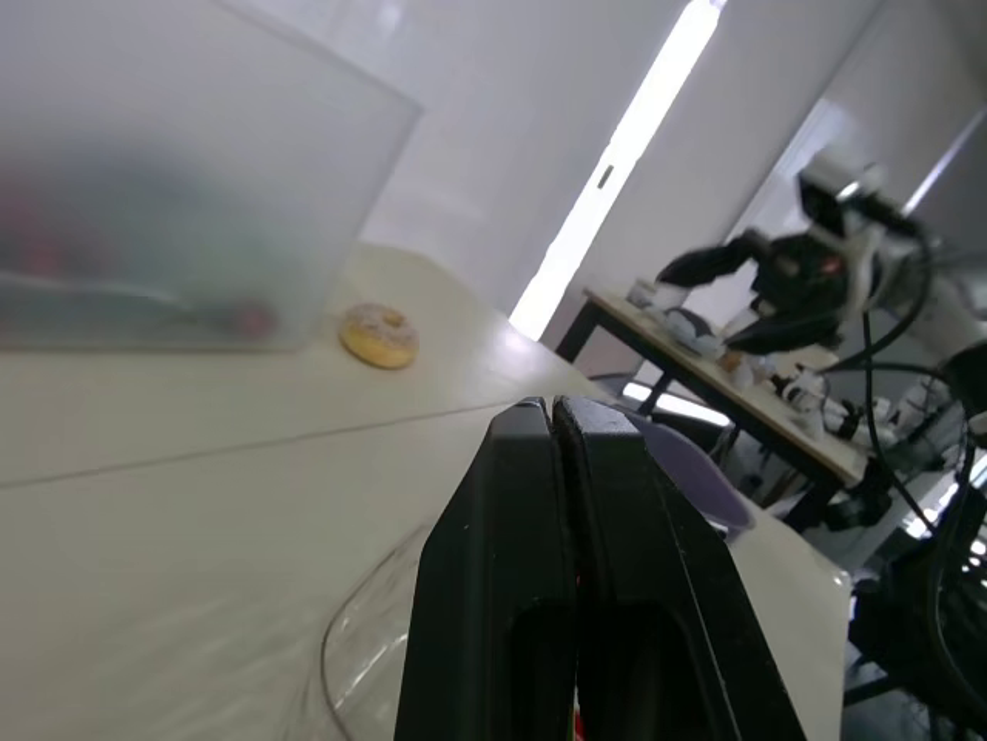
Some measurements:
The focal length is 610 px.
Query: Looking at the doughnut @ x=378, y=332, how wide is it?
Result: About 7.4 cm.
